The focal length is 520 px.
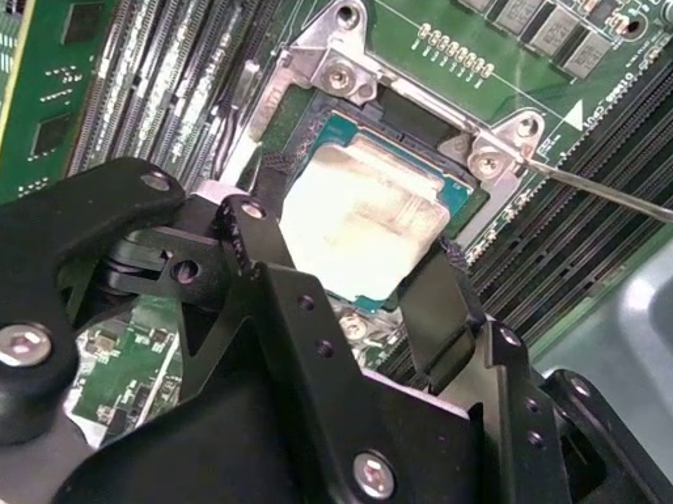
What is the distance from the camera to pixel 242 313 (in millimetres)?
94

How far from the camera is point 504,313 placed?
17.6 cm

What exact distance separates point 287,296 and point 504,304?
0.110m

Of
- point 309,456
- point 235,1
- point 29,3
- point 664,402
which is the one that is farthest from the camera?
point 664,402

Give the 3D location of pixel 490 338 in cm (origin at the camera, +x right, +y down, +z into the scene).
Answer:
(3.3, 1.9, 11.4)

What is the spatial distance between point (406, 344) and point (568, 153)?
8.3 cm

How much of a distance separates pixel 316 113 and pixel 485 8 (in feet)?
0.154

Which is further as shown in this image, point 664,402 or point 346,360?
point 664,402

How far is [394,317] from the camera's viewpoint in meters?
0.176

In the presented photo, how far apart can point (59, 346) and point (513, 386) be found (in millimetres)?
77

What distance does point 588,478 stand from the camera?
98 millimetres

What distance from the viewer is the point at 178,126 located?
14.0 centimetres

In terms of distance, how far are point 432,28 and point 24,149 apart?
3.99 inches

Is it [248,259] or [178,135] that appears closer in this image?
[248,259]

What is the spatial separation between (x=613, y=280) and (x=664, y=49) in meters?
0.072

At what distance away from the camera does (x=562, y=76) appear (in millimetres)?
134

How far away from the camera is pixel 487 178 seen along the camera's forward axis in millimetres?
143

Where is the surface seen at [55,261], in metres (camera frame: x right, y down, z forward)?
(-0.039, 0.001, 0.071)

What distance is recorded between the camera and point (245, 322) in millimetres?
92

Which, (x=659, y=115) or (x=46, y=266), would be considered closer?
(x=46, y=266)

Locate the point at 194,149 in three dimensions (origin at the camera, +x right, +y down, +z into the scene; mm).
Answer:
(-40, -28, 144)

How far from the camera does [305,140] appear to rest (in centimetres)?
13.7

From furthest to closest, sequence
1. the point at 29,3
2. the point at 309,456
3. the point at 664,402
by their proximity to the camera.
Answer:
the point at 664,402 > the point at 29,3 > the point at 309,456
